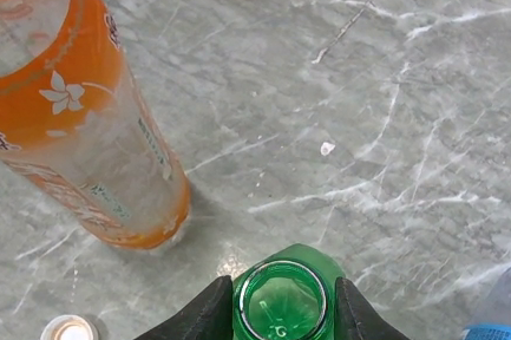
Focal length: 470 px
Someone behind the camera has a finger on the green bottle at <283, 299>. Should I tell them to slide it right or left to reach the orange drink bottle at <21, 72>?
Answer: left
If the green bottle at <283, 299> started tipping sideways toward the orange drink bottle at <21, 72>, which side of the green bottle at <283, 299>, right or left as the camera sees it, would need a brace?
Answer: left
